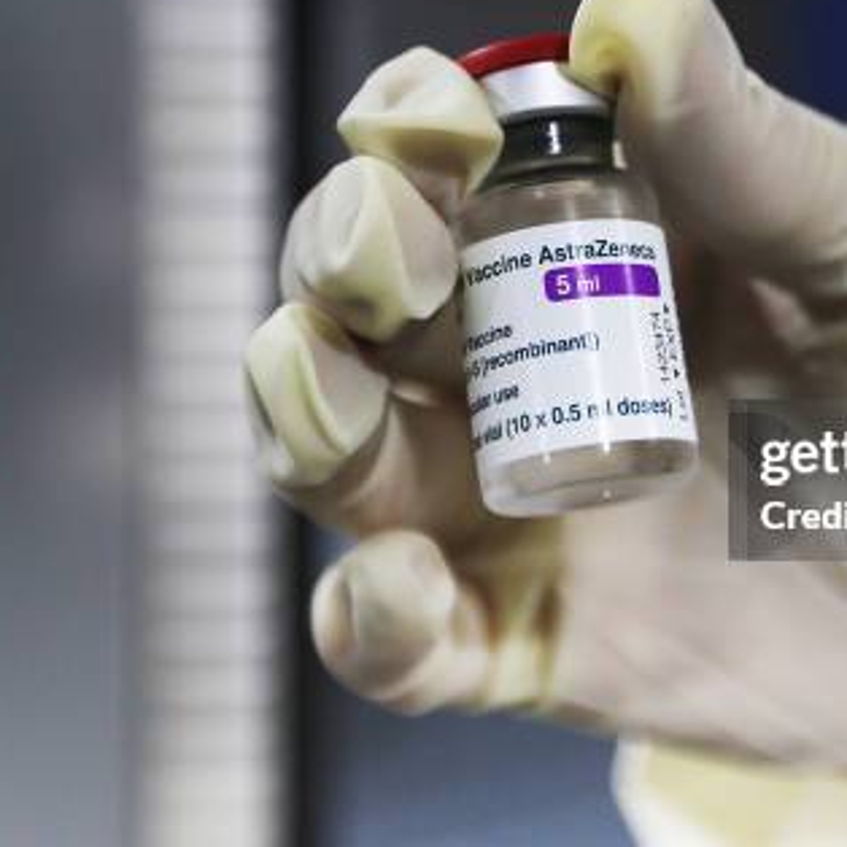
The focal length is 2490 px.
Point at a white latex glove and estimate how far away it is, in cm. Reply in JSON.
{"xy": [759, 322], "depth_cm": 33.3}
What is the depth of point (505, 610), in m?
0.322
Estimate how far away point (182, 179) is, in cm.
39.3
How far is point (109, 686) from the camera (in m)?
0.370
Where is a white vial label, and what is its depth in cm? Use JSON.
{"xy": [573, 341], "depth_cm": 26.4}
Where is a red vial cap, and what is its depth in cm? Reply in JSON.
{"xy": [516, 52], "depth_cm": 27.4}
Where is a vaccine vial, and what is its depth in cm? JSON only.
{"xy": [567, 303], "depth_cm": 26.5}
